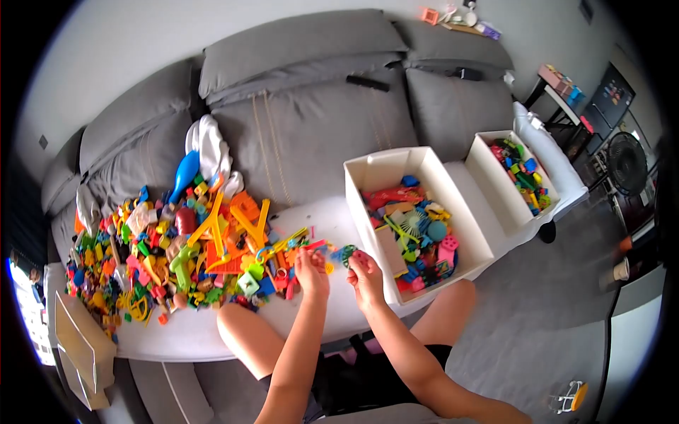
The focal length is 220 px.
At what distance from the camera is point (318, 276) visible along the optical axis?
442mm

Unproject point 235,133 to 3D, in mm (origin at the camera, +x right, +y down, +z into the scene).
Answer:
(-343, -264, 625)

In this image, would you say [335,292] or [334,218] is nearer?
[335,292]

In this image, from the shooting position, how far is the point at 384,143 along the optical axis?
693mm

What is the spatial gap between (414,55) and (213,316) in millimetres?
1172

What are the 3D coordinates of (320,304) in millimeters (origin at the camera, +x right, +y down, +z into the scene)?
(-39, 184, 416)

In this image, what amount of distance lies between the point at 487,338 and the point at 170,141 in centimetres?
172.2

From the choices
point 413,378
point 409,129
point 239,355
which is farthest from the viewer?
point 409,129

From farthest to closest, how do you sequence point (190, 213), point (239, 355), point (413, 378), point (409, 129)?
point (409, 129) → point (190, 213) → point (239, 355) → point (413, 378)

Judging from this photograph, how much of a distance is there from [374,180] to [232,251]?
502mm

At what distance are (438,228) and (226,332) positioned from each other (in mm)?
681

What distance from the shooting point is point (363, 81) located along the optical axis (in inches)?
25.88

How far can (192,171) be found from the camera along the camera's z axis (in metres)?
0.58

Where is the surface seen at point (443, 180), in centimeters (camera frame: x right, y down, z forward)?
(32.4, -10.5, 61.7)

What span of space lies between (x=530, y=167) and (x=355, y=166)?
2.528 ft

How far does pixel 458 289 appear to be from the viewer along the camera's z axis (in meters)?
0.50

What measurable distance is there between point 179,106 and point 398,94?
803 mm

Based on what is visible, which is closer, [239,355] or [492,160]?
[239,355]

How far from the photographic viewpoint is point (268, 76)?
589mm

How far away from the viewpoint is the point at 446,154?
32.79 inches

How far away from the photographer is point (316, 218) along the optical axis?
2.365ft

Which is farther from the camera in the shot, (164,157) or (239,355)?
(164,157)

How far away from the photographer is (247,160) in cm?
64.0
